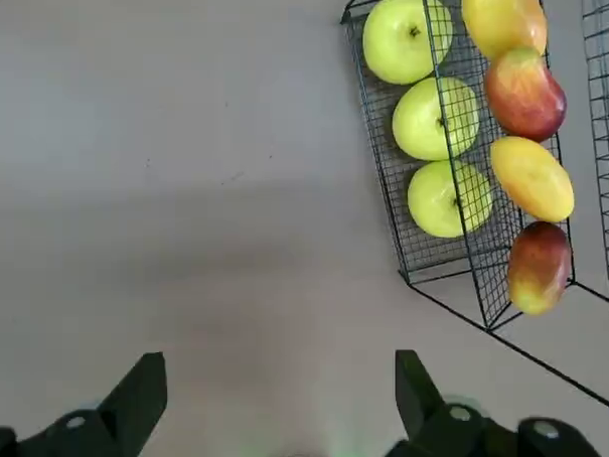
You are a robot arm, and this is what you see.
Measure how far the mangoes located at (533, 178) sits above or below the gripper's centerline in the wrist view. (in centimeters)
6.6 centimeters up
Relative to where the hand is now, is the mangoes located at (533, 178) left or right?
right
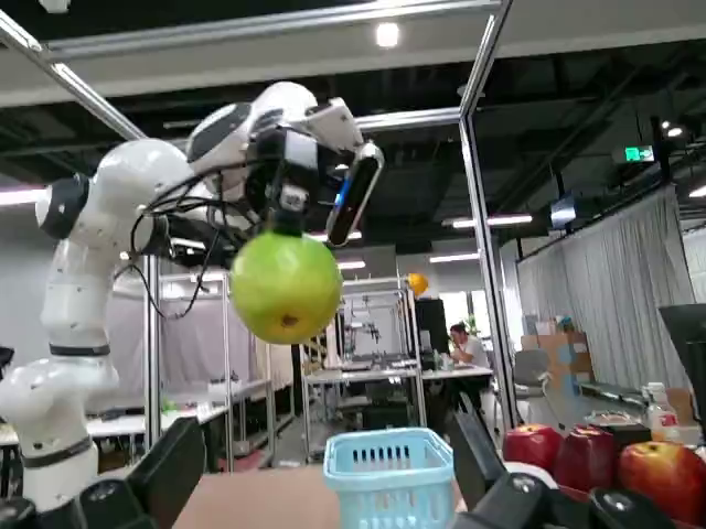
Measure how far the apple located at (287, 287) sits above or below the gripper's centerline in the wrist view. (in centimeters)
1.9 centimeters up
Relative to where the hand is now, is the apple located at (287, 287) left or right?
left
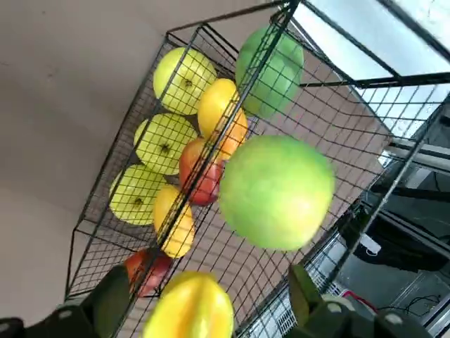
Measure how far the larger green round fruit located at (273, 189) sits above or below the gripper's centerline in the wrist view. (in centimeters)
3.5 centimeters up
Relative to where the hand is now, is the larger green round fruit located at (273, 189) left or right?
right
